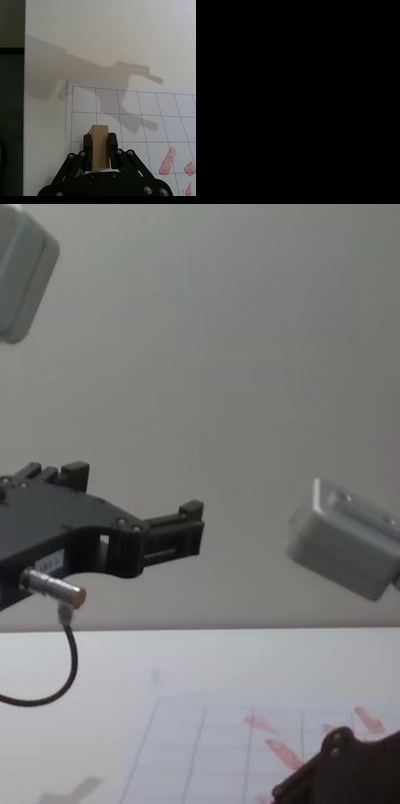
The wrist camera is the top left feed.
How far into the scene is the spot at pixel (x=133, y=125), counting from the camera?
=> approx. 21.8 centimeters
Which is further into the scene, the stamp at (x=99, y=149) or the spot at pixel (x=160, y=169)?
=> the spot at pixel (x=160, y=169)
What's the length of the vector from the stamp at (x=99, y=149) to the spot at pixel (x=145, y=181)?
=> approx. 6.5 centimeters
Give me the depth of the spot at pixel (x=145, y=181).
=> approx. 10.5 centimeters
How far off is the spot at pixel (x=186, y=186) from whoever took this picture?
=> approx. 19.4 centimeters
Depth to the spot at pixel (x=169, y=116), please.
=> approx. 23.3 centimeters
